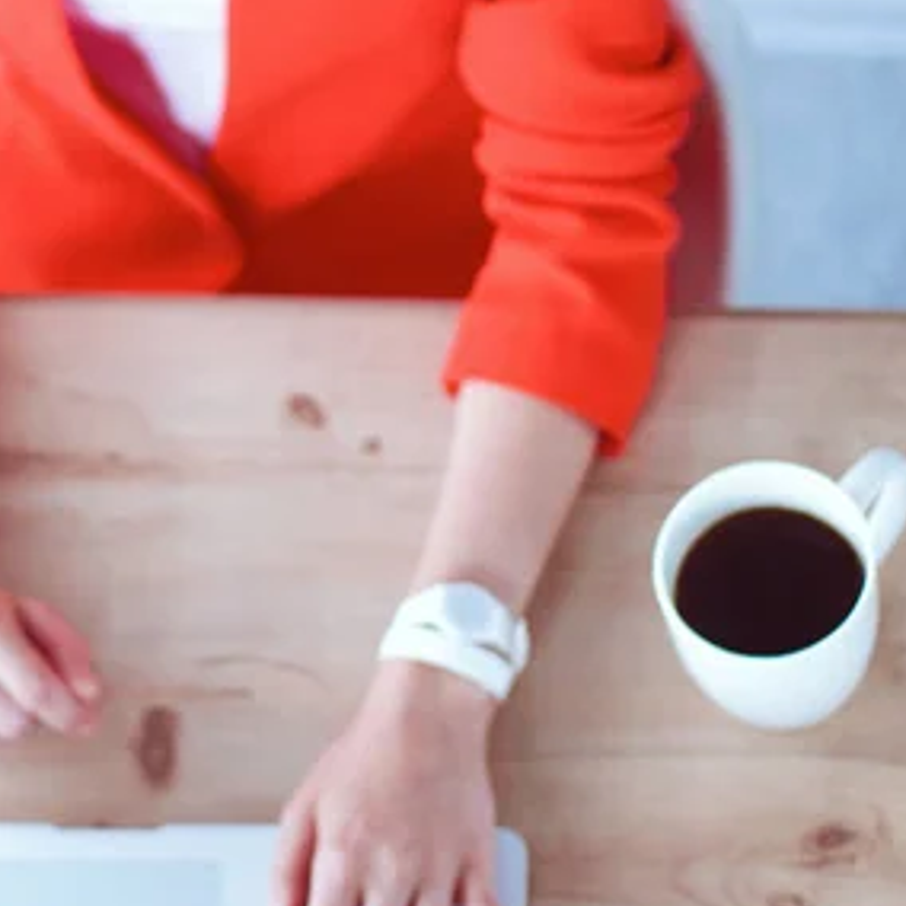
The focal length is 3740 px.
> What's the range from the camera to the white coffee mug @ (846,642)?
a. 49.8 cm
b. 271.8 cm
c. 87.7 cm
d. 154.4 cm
d
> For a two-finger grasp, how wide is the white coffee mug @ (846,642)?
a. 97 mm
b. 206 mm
a
